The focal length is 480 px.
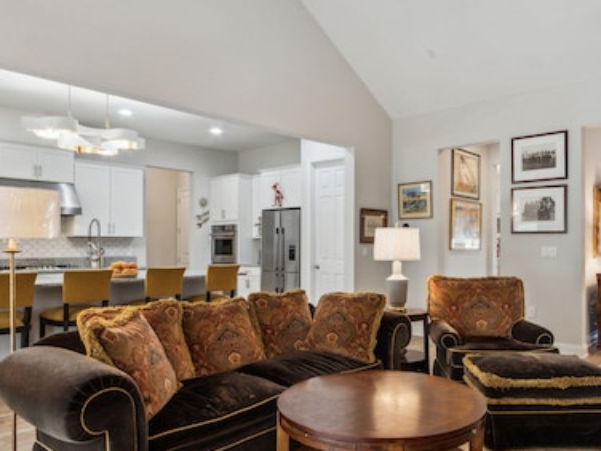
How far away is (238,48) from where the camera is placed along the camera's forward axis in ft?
14.9

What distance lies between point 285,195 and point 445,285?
3.92m

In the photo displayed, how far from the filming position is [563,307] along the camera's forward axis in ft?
15.2

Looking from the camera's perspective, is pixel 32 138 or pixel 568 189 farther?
pixel 32 138

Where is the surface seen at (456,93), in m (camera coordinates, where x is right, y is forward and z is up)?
(1.83, 5.40, 1.52)

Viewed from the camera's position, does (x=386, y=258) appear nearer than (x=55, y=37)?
No

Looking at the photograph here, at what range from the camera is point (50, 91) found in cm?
579

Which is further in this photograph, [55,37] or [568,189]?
[568,189]

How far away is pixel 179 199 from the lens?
9.48 metres

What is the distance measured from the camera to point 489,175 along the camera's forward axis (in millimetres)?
6727

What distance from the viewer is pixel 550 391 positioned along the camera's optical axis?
2.50m

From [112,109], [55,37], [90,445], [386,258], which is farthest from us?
[112,109]

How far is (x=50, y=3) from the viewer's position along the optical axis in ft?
11.5

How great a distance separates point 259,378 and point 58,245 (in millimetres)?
5457

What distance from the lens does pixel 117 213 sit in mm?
7416

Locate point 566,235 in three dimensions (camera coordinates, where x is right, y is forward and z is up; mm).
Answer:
(2763, 4611, -107)

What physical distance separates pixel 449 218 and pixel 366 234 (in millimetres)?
1097

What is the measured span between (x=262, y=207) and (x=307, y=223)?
1.42 metres

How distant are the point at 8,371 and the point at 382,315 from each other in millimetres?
2106

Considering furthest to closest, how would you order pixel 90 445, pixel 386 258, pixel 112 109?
pixel 112 109 > pixel 386 258 > pixel 90 445

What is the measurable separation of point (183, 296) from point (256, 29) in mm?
2795

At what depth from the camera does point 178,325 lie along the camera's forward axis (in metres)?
2.78

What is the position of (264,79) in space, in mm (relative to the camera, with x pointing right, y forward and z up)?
(-306, 4745, 1391)
